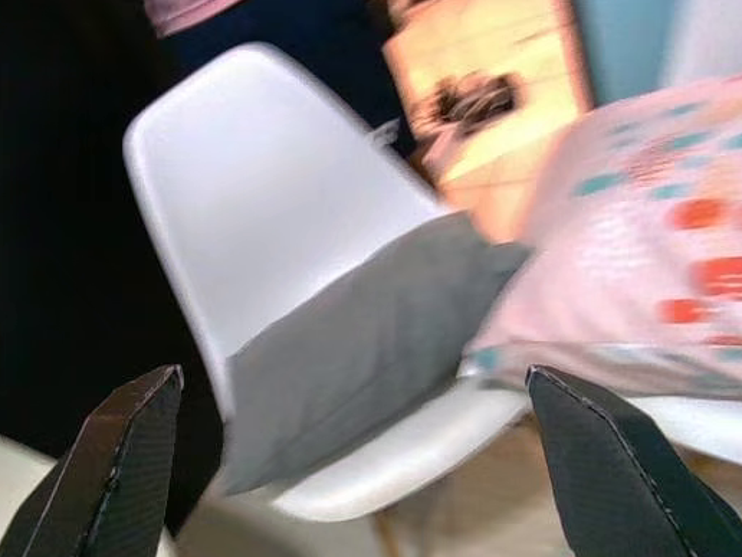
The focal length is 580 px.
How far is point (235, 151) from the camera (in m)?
0.871
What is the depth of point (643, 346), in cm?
45.7
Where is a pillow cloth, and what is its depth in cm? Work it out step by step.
Pixel: (374, 344)
Endpoints: (227, 446), (517, 246)
Span in pixels = √((517 − 227)² + (446 − 246)²) = 352 px
Physical span ≈ 38.3 cm
Distance = focal length × physical span ÷ span in pixels = 580 × 38.3 ÷ 352 = 63.1 cm
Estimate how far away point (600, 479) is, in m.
0.088
